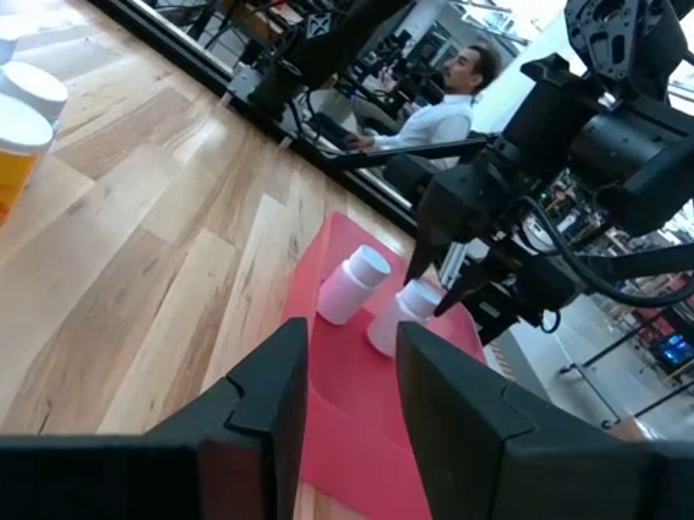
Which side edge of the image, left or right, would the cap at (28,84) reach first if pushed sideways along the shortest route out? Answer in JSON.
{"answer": "left"}
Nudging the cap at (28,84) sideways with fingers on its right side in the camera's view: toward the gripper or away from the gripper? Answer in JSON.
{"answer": "away from the gripper"}
